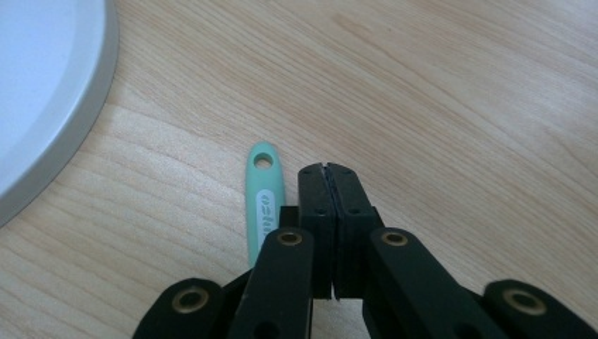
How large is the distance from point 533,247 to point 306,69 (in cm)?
12.4

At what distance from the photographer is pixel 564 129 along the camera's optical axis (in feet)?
0.483

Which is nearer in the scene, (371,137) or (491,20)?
(371,137)

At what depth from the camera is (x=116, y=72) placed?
13.5cm

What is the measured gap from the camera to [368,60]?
15.0 cm

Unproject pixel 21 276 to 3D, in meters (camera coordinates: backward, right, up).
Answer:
(-0.106, -0.096, -0.037)

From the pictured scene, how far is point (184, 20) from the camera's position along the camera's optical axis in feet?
0.486

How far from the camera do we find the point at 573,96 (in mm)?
154

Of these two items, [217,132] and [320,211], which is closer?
[320,211]

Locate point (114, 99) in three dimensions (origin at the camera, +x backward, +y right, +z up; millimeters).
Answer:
(-131, -79, 30)

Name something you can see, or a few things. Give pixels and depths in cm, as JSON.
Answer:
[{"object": "thin mint-green plastic handle", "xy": [263, 201], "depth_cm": 11.7}]

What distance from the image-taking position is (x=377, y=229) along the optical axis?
0.076m

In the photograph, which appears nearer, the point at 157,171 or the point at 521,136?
the point at 157,171

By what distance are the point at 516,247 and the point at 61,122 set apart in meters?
0.187

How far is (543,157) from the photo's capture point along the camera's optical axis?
5.54 inches

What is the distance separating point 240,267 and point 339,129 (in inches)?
2.79

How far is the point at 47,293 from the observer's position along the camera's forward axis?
105 millimetres

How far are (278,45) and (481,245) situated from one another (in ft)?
0.414
